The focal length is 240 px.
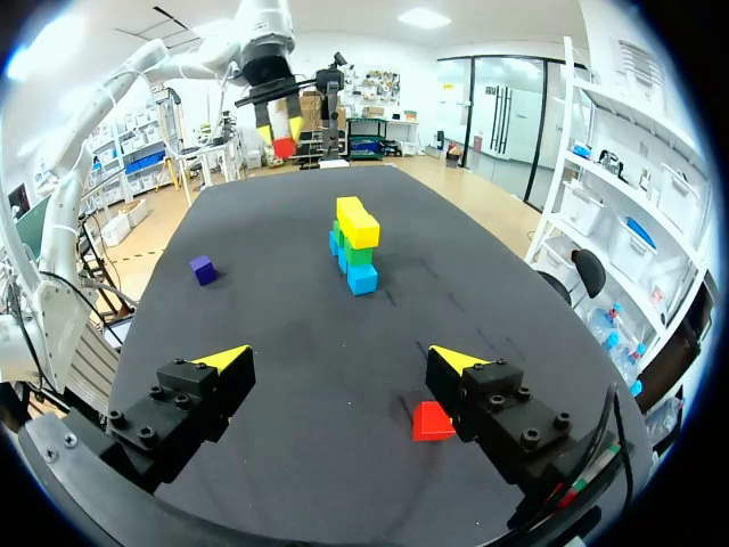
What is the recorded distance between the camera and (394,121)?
3.963 m

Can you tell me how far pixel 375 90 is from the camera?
11.921 feet

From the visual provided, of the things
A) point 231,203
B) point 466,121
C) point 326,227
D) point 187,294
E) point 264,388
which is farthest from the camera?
point 466,121

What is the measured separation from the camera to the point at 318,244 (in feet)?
1.321

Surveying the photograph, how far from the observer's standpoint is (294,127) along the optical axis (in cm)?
30.6

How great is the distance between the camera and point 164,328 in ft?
0.799

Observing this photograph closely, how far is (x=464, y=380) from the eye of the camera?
6.7cm

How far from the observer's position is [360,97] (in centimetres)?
366.3

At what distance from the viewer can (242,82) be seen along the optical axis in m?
0.311

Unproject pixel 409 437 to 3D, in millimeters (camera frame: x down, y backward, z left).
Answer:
(149, -167, -52)

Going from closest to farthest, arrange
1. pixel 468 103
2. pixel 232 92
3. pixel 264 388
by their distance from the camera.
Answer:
pixel 264 388, pixel 232 92, pixel 468 103

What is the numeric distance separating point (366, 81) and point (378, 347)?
4771 mm

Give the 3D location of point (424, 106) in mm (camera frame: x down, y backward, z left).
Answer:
(-3303, -4006, -1543)

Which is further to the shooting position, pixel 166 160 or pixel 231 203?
pixel 166 160

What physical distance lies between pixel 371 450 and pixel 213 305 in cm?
25.8

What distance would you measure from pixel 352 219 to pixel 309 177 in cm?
48.6

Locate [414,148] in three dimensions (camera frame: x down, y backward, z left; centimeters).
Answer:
(-238.2, -434.5, -130.4)

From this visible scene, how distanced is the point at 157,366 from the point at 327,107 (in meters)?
2.625

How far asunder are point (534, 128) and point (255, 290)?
13.140 feet

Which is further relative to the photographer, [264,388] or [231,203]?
[231,203]

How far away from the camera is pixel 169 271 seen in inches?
13.23

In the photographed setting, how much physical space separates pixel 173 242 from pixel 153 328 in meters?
0.243
